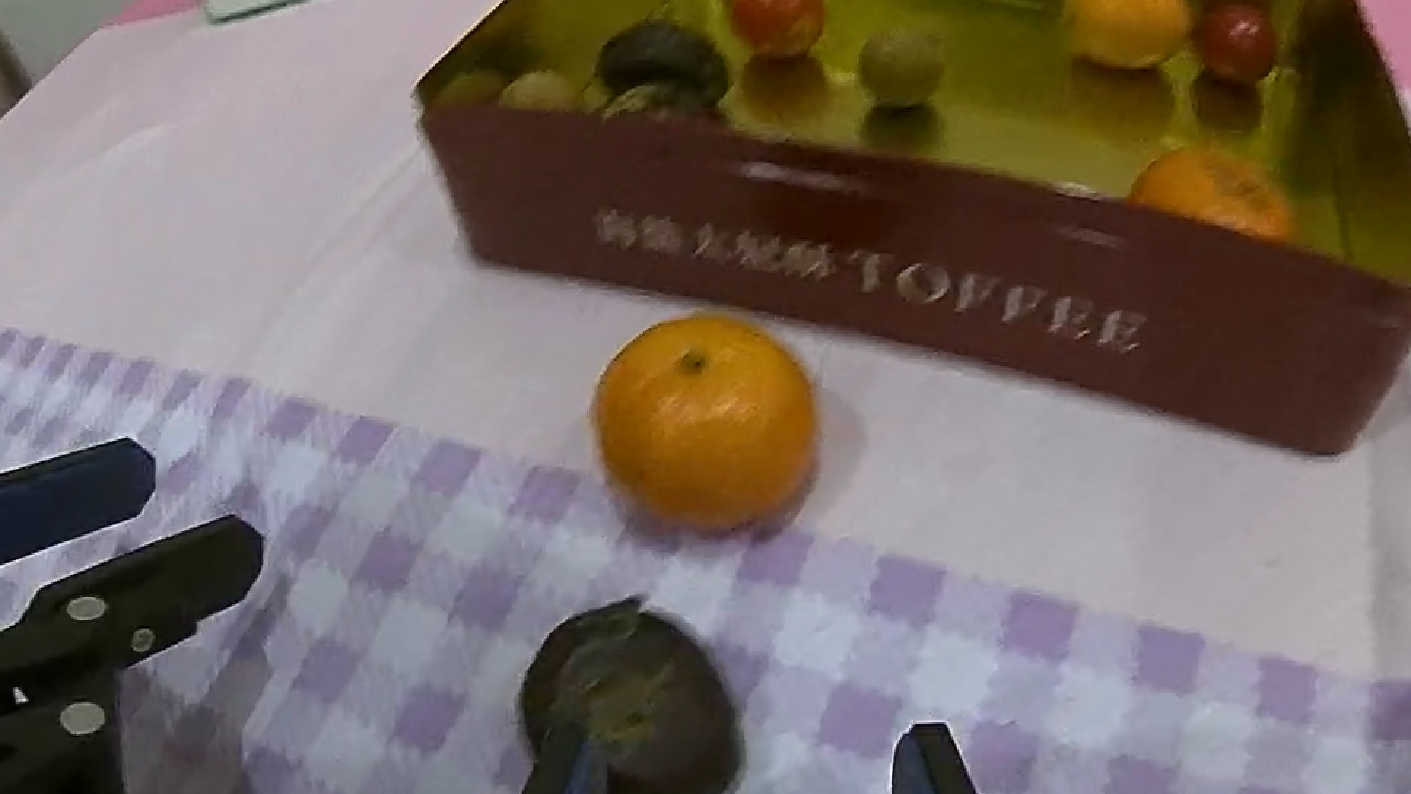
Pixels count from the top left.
farther from camera (the dark wrinkled fruit at pixel (625, 675) vs the glossy red tomato at pixel (779, 9)) = glossy red tomato
the orange fruit at pixel (706, 412) distance to camera (mm) = 154
estimated width of the orange fruit at pixel (706, 412) (mm) = 39
measured distance the glossy red tomato at pixel (779, 9) to the orange fruit at pixel (706, 412) (mm) = 167
